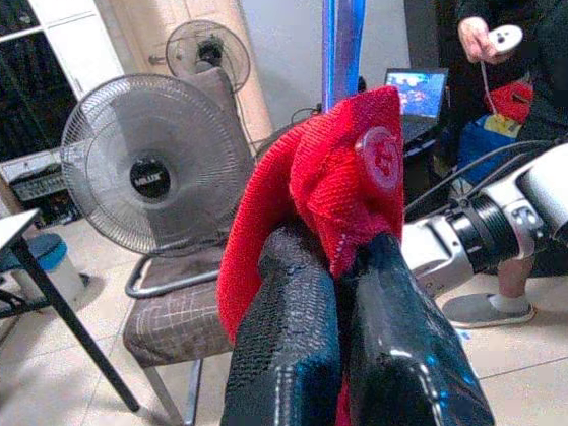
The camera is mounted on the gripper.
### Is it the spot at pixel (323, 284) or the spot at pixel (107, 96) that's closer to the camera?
the spot at pixel (323, 284)

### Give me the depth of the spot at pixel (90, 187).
about 102.3 cm

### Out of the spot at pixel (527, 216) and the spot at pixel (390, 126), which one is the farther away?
the spot at pixel (527, 216)

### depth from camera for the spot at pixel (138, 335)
about 99.1 cm

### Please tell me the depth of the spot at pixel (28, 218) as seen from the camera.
about 101.0 cm

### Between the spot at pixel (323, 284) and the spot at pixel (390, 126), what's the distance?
about 3.2 cm

